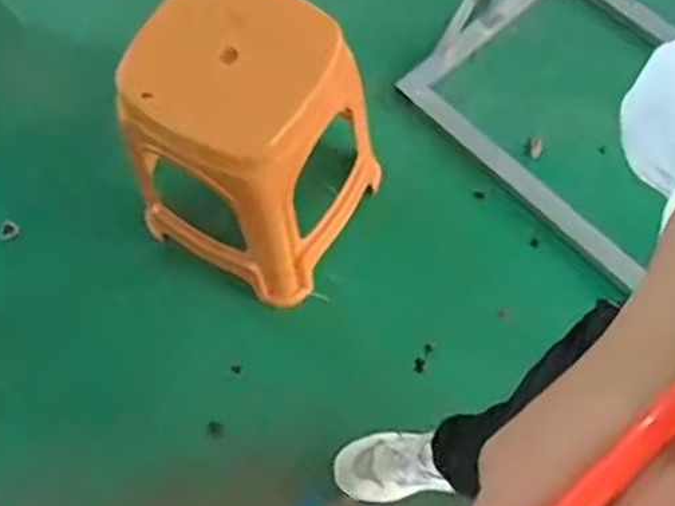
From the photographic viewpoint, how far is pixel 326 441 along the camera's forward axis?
1347 millimetres

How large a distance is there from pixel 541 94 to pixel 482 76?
0.412 feet

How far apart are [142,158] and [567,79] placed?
2.842 ft

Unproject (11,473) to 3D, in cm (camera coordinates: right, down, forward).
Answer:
(-65.0, 43.9, 150.2)

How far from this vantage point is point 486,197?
1.416m

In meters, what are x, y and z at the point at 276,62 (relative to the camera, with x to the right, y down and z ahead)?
(-0.085, -0.265, 1.063)

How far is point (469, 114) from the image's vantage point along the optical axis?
151.8 cm

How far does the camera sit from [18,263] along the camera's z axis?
1494 millimetres

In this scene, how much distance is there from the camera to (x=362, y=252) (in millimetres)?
1407

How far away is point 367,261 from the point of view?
1404 millimetres

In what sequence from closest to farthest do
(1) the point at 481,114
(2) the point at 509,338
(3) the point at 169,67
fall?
(3) the point at 169,67 → (2) the point at 509,338 → (1) the point at 481,114

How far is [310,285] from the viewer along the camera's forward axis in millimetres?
1344

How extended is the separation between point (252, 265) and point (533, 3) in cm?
79.7

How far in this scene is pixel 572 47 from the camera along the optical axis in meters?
1.548

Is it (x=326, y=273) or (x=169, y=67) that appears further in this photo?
(x=326, y=273)

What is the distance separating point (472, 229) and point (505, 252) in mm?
72

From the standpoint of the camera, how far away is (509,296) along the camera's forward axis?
4.518ft

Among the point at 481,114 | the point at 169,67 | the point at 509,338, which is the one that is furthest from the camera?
the point at 481,114

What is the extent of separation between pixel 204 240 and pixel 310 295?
22.8 centimetres

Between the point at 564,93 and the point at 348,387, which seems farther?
the point at 564,93

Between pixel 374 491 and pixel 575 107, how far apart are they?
2.762 feet

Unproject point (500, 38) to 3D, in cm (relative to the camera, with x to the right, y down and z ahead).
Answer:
(32.0, -42.4, 153.0)

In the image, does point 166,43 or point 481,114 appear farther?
point 481,114
